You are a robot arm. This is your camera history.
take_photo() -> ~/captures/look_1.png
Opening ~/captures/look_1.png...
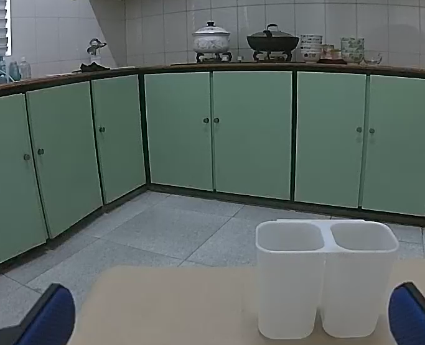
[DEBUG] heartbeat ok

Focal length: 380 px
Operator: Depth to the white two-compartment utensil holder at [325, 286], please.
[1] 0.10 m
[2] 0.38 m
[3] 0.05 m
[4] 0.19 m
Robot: [2] 0.38 m
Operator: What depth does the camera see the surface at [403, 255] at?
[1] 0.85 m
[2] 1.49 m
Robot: [2] 1.49 m
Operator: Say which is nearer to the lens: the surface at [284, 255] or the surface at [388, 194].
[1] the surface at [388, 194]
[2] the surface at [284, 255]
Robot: [2] the surface at [284, 255]
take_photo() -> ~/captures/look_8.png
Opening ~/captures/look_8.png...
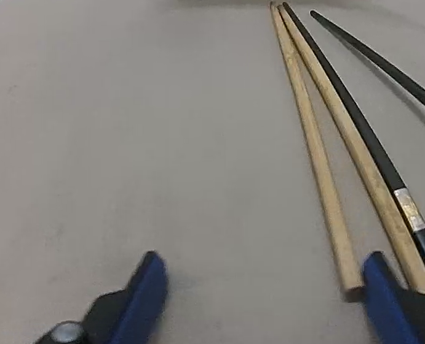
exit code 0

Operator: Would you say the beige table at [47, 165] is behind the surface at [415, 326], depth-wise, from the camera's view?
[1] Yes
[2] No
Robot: [1] Yes
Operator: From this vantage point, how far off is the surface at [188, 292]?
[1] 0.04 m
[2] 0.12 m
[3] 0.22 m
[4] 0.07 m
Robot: [2] 0.12 m
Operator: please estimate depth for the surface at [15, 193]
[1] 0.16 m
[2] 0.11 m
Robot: [1] 0.16 m
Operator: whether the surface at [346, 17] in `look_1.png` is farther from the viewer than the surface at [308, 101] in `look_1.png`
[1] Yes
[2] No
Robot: [1] Yes
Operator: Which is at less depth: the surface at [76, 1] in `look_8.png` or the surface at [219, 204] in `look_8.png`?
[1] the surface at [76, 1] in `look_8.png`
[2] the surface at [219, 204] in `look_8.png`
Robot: [2] the surface at [219, 204] in `look_8.png`
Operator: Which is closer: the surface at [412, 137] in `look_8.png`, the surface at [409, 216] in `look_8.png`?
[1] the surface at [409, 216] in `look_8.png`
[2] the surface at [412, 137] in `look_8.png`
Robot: [1] the surface at [409, 216] in `look_8.png`
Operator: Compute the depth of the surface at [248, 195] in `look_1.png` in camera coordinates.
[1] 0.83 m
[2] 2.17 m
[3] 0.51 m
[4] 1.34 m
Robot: [2] 2.17 m
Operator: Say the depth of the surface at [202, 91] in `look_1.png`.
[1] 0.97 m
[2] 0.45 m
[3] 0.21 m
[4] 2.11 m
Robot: [4] 2.11 m
